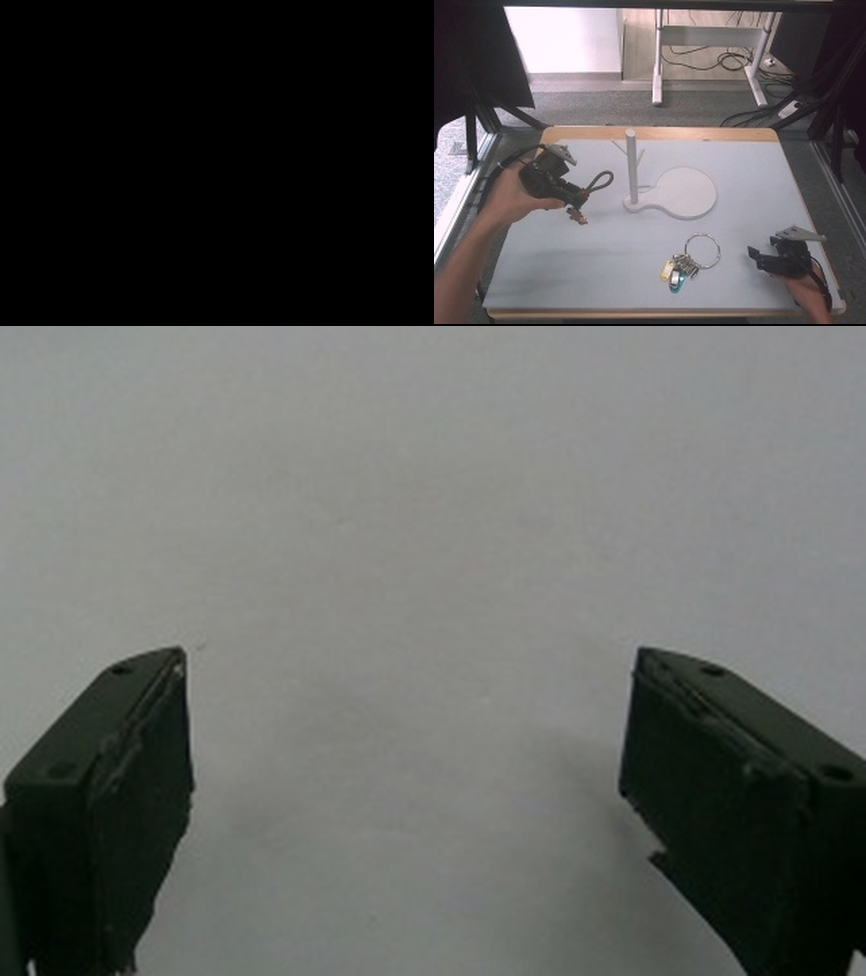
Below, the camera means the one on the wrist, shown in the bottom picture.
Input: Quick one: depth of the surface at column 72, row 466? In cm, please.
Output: 14.4 centimetres
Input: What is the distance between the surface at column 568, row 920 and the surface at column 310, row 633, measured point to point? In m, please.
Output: 0.064 metres
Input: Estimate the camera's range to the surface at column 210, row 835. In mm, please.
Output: 110 millimetres
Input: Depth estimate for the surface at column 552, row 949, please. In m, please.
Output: 0.106 metres
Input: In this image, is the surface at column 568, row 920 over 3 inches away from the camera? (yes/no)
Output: yes
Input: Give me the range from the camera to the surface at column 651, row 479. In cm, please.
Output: 15.0 centimetres
